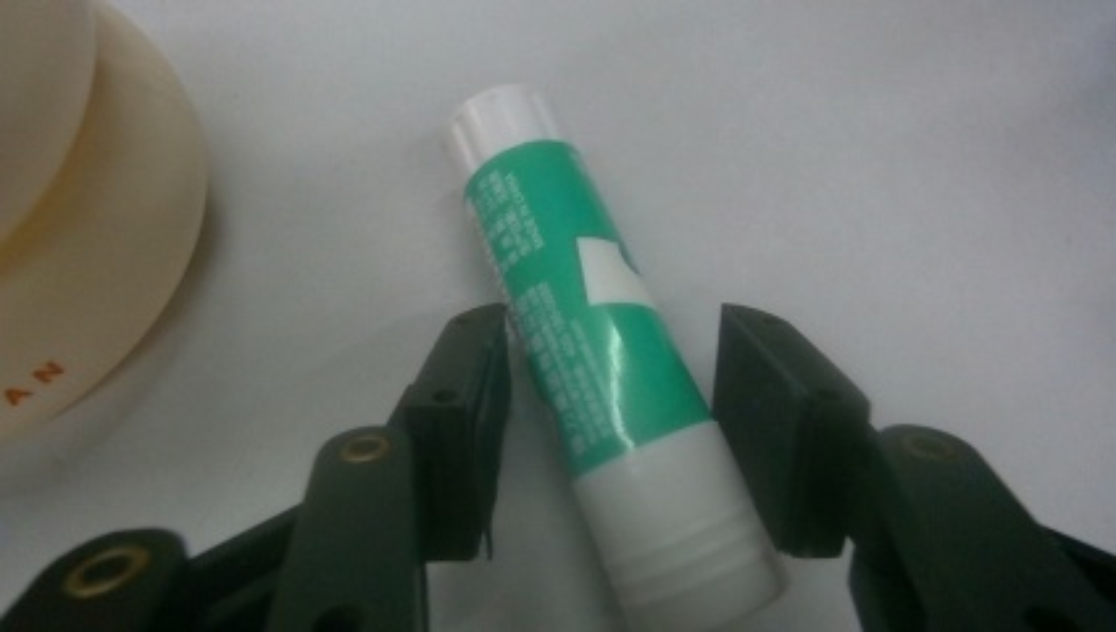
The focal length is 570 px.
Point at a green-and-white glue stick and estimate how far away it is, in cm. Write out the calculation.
Location: (598, 348)
Endpoints: (537, 388), (667, 331)
Apparent size = sqrt((667 - 537)^2 + (388 - 331)^2) = 142 px
Real size ≈ 2.3 cm
Depth = focal length * real size / apparent size = 570 * 2.3 / 142 = 9.2 cm
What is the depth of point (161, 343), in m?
0.110
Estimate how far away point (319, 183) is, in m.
0.126
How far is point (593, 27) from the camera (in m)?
0.148
